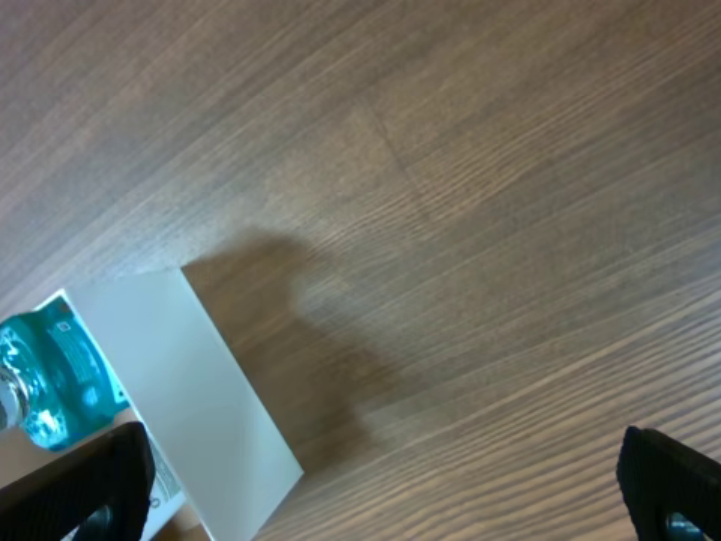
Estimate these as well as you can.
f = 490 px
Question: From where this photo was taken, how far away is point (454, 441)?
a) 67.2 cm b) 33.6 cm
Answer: b) 33.6 cm

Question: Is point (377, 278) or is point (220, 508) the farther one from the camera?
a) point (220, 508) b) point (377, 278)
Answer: b) point (377, 278)

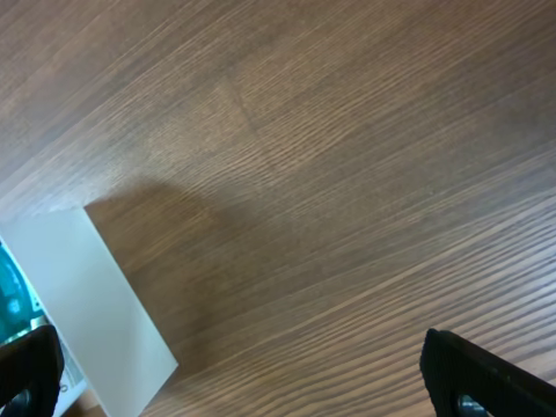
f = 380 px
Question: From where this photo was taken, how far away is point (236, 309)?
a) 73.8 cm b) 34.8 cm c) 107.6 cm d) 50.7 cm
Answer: b) 34.8 cm

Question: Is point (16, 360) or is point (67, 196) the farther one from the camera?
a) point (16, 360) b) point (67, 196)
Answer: b) point (67, 196)

